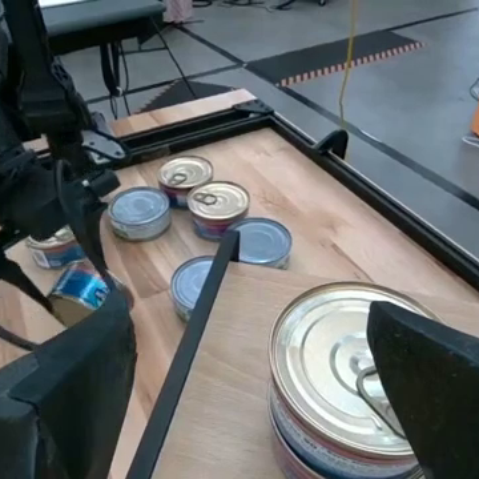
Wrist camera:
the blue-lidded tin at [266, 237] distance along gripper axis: 412 millimetres
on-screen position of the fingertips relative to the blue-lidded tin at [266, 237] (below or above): below
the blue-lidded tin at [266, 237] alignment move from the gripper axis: right: 48 millimetres, down: 130 millimetres
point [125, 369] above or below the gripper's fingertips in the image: below
